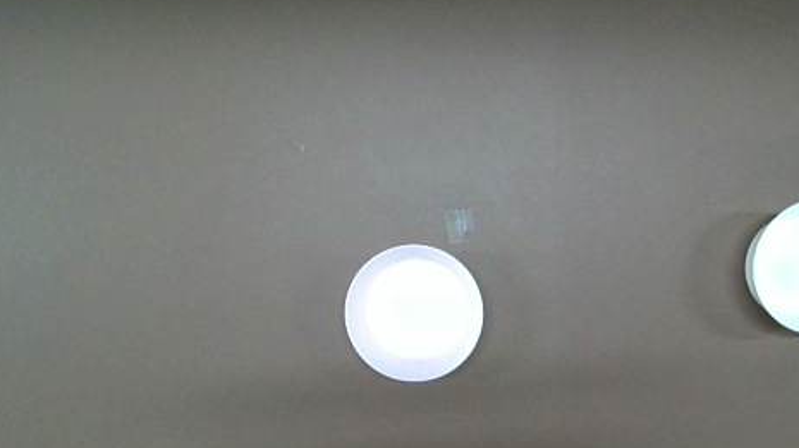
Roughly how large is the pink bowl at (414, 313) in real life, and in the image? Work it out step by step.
Real span ≈ 12.5 cm
Opposite edges: (344, 313), (483, 313)
Span in the image = 483 - 344 = 139 px
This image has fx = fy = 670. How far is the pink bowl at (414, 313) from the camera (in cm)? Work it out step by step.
Distance from the camera = focal length · real span / span in the image = 670 · 12.5 / 139 = 60.3 cm
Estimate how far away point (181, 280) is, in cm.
61.7
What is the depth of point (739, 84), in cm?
60.2
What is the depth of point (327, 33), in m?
0.598
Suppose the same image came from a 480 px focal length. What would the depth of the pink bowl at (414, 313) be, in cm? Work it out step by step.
Distance from the camera = focal length · real span / span in the image = 480 · 12.5 / 139 = 43.2 cm
